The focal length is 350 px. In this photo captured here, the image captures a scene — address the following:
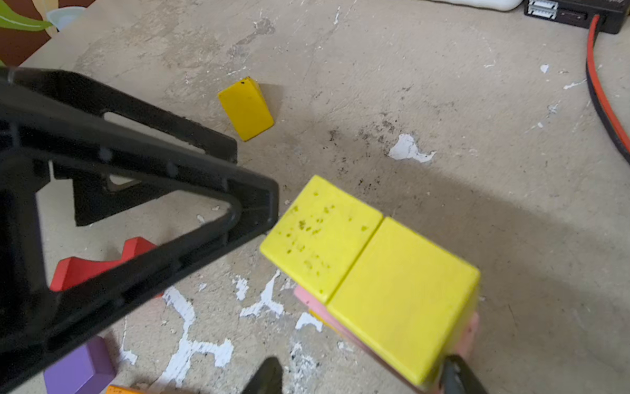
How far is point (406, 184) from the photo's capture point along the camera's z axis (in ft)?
0.740

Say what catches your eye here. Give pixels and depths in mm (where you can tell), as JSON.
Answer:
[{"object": "yellow wedge", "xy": [245, 114], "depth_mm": 294}, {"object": "red-and-black cable", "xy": [612, 124]}]

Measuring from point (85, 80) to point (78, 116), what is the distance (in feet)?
0.316

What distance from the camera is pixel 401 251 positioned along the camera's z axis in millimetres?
96

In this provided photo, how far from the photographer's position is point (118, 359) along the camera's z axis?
0.245m

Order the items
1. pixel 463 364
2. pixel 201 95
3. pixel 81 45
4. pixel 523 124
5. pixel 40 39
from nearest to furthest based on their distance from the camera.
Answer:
pixel 463 364
pixel 523 124
pixel 201 95
pixel 81 45
pixel 40 39

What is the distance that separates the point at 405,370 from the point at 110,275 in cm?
7.9

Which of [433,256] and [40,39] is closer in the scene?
[433,256]

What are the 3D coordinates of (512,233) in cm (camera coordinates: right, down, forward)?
(11.0, 1.9, 18.6)

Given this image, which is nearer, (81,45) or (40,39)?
(81,45)

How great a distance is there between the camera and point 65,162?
0.279ft

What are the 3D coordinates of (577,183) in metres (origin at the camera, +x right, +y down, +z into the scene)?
(0.149, -0.007, 0.184)

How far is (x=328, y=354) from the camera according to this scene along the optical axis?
0.196 meters

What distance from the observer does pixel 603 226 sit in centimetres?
17.0

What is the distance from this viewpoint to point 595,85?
0.648 feet

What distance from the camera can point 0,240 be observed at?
87 millimetres

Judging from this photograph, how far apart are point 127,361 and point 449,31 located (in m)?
0.317

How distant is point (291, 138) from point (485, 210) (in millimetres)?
153
